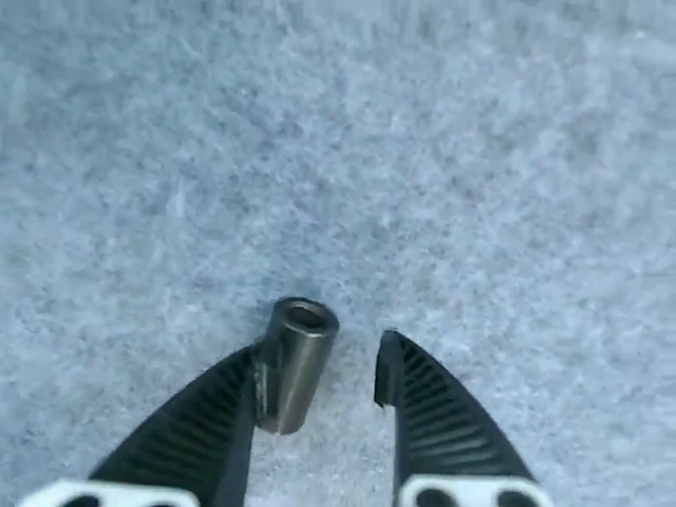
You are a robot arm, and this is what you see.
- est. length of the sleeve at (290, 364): 34 millimetres.
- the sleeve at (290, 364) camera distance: 115 millimetres.
